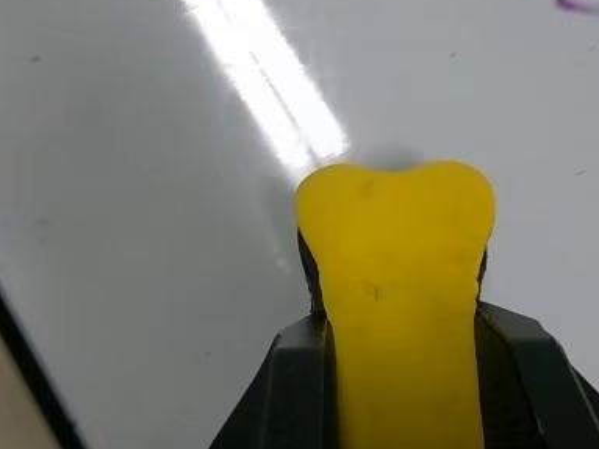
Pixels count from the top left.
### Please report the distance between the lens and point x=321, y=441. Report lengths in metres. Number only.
0.064

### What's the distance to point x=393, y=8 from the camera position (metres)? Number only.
0.125

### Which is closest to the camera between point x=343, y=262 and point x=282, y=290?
point x=343, y=262

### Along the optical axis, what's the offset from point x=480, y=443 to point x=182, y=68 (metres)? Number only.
0.041

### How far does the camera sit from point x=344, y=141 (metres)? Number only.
0.122

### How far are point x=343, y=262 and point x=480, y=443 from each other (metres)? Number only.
0.033

